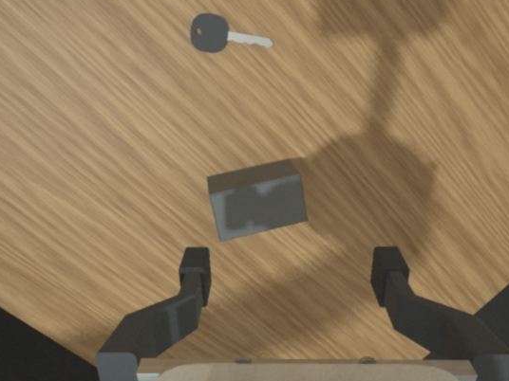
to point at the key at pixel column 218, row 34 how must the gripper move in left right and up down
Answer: Left by 40 millimetres, up by 87 millimetres
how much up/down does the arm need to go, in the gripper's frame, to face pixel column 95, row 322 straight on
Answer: Down by 113 millimetres
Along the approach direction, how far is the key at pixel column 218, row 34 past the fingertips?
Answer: ~114 millimetres
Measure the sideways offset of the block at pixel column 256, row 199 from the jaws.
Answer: Left by 16 millimetres
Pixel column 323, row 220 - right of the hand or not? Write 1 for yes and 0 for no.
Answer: 1
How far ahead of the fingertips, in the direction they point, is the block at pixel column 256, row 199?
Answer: ~75 millimetres
